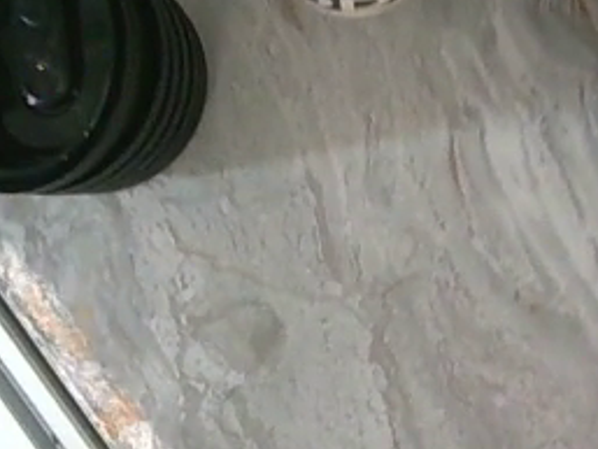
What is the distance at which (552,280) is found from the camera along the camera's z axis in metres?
0.360

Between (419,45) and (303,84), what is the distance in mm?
50

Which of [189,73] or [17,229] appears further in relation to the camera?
[17,229]

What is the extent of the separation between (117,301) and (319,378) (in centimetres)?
8.9

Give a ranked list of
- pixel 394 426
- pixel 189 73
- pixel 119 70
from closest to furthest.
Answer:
1. pixel 119 70
2. pixel 189 73
3. pixel 394 426

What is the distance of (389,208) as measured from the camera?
367mm

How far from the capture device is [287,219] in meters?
0.370

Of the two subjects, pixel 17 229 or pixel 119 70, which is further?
pixel 17 229

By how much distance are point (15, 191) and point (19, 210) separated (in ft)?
0.302

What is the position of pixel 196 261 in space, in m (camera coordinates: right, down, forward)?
(-0.042, 0.015, 0.372)

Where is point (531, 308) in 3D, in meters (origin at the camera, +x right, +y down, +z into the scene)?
(0.091, 0.033, 0.360)

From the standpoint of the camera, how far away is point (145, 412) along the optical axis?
37.0 centimetres

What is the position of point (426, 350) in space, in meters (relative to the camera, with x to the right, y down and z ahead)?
(0.050, 0.050, 0.363)

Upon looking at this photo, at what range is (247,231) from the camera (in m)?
0.371

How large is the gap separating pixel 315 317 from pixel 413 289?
4.1 cm

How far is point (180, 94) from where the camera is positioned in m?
0.318

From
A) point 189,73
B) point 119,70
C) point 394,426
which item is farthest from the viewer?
point 394,426

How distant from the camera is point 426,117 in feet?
1.206

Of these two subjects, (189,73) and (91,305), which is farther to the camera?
(91,305)

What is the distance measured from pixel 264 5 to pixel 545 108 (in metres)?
0.122

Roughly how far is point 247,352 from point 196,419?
34 mm

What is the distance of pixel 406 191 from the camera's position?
367 millimetres

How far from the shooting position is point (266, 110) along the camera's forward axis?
0.373 metres
